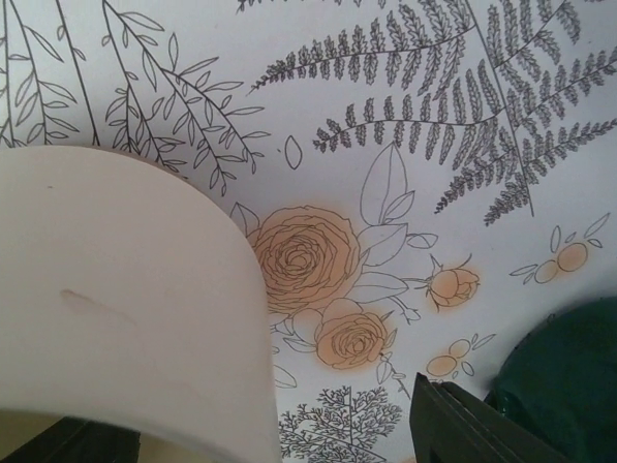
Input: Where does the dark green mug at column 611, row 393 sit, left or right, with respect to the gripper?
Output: For the dark green mug at column 611, row 393, it's right.
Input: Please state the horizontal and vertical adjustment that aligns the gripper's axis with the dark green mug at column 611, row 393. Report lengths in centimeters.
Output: You'd move 10 centimeters right and 3 centimeters down.
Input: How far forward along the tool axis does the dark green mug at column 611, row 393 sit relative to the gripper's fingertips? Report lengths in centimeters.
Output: Roughly 4 centimeters.
